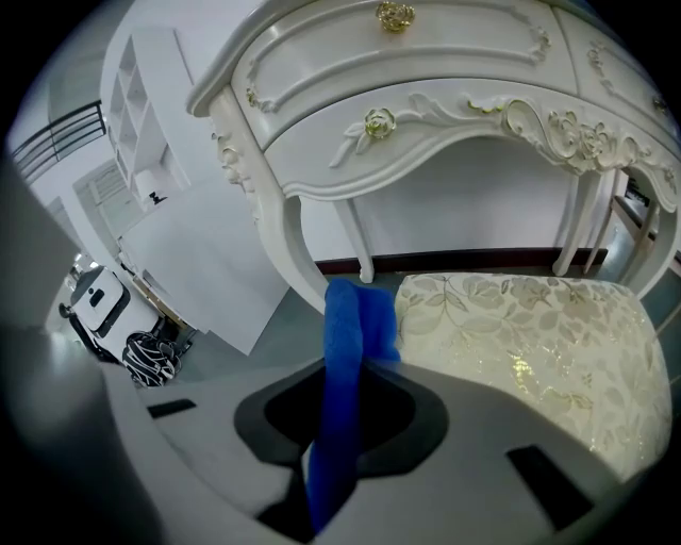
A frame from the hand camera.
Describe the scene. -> A gripper holds a piece of blue material in front of an ornate white desk with carved, gold-accented details. A stool or seat with a floral cushion sits beneath the desk. White shelving, a dark railing and some equipment are visible on the left.
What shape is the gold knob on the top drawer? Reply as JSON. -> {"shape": "round"}
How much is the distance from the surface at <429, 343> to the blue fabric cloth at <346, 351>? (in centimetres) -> 6.3
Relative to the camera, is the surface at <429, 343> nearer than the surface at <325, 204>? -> yes
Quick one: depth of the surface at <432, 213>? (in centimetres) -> 53.9
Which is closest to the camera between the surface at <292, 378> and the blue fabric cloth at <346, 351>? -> surface at <292, 378>
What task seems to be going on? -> The gripper seems to be wiping or tidying around the furniture with a blue cloth.
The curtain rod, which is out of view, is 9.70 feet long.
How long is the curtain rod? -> 9.70 feet
